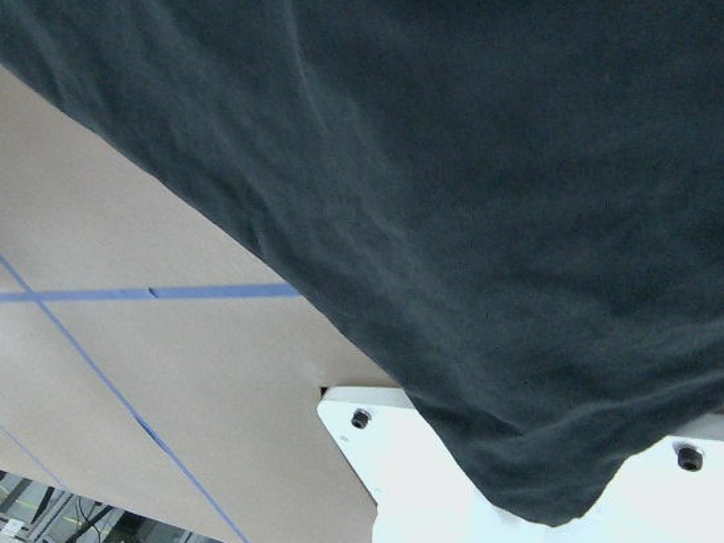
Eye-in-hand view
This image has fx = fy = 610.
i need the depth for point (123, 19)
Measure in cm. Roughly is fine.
26

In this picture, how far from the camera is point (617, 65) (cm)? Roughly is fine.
19

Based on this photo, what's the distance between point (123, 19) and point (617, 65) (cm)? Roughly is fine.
20

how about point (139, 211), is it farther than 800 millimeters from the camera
no

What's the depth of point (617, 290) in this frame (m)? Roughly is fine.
0.23

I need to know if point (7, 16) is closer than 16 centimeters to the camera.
no

